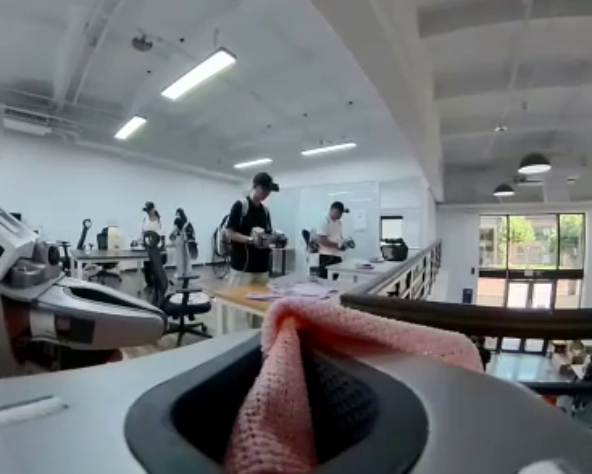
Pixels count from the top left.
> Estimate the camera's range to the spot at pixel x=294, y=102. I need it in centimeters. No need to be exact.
469 cm or so.
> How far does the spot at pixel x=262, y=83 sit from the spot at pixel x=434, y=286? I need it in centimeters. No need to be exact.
Around 540 cm, point to point.
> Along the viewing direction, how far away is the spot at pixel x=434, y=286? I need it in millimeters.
It's about 4929 mm away.
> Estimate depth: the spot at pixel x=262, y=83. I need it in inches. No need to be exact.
Estimated at 156 in.
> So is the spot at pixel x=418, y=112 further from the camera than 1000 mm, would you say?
yes
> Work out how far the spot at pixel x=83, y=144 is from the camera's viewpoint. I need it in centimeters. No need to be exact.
About 414 cm.
